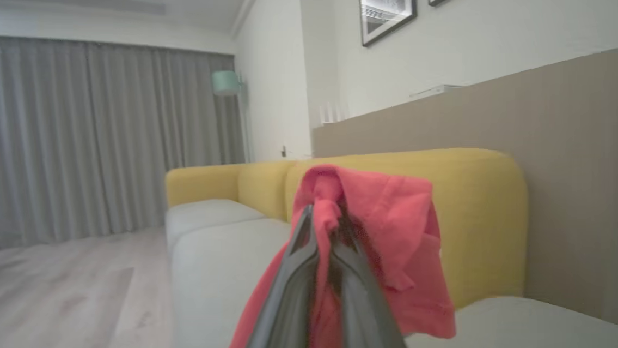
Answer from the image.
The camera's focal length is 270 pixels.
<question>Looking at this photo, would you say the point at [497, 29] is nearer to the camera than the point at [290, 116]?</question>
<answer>Yes.</answer>
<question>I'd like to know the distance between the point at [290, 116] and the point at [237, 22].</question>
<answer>5.8 ft.</answer>
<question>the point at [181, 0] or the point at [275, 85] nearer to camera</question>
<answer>The point at [275, 85].</answer>
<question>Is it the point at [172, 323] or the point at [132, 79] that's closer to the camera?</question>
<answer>The point at [172, 323].</answer>
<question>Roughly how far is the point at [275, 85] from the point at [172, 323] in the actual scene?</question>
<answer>6.4 ft.</answer>
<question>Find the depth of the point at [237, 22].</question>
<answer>10.5 ft.</answer>
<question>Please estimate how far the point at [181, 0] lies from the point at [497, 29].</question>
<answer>9.8 ft.</answer>
